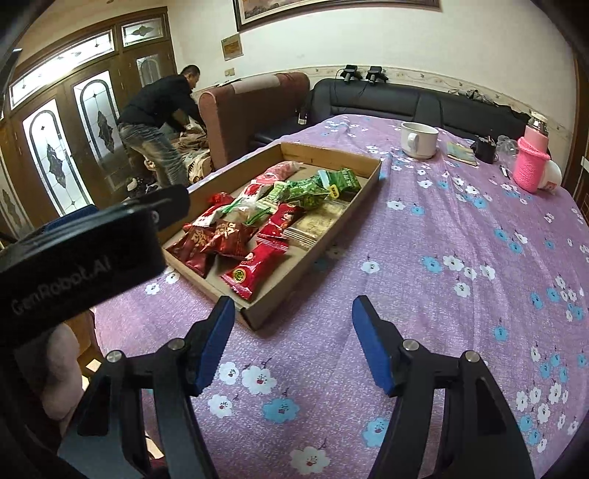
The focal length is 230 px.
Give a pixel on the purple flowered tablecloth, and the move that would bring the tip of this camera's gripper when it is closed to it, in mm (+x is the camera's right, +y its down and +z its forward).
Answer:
(441, 258), offset (162, -20, 79)

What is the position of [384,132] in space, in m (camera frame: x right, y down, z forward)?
(0.252, -0.303, 0.530)

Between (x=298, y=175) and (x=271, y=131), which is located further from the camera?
(x=271, y=131)

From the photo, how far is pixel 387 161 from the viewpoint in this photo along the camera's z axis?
37.0 centimetres

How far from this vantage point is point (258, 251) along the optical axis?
0.709 feet

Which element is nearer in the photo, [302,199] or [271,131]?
[302,199]

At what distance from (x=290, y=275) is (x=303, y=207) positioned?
10.5 cm

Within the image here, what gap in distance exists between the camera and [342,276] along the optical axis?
0.212 meters

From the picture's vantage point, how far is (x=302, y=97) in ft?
5.207

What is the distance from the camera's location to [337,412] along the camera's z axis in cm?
12.0

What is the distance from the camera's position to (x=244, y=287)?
198 millimetres

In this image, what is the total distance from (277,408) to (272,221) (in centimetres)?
18.6

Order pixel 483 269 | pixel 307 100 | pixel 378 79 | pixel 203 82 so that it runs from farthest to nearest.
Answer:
pixel 203 82
pixel 307 100
pixel 378 79
pixel 483 269

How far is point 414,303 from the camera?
0.178 meters

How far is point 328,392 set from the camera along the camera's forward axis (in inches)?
5.25

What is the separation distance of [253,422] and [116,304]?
20.3 cm

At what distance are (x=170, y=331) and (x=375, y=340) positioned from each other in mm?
180

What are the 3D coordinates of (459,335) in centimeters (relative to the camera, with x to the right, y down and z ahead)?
(14.4, 8.0, 14.4)
